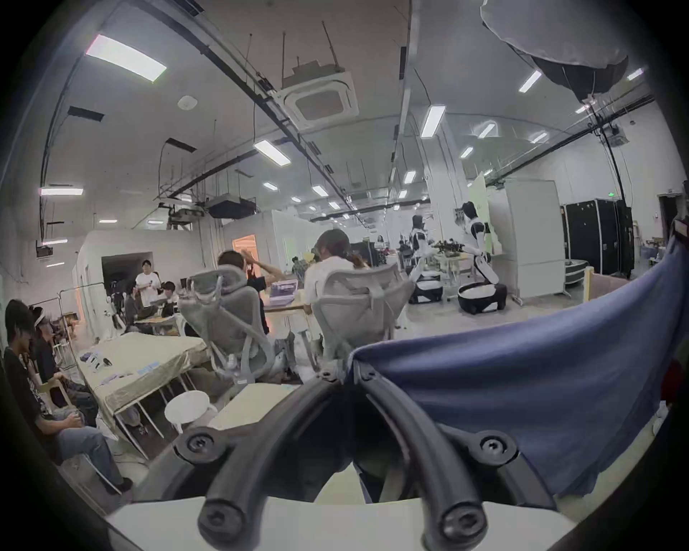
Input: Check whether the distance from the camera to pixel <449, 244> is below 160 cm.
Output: no
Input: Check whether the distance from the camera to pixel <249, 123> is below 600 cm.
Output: yes
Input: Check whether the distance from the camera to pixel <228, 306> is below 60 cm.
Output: no
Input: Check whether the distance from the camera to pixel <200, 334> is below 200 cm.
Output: yes
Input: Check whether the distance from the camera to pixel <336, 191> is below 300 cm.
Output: no
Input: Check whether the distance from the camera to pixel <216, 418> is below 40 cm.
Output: no
